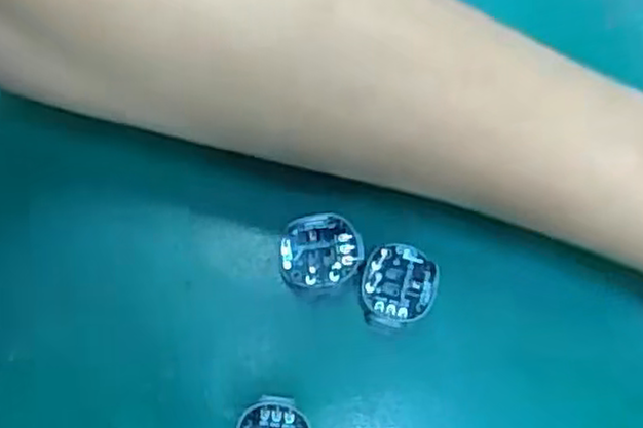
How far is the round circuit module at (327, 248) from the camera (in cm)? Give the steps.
Edges: (279, 253), (364, 253)
True size ≈ 2.9 cm
Size in pixels = 364 − 279 = 85 px
Focal length ≈ 750 px
Depth = focal length × true size / size in pixels = 750 × 2.9 / 85 = 25.6 cm
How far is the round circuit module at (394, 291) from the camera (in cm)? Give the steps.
Edges: (398, 244), (398, 328)
True size ≈ 2.8 cm
Size in pixels = 328 − 244 = 84 px
Depth = focal length × true size / size in pixels = 750 × 2.8 / 84 = 25.0 cm
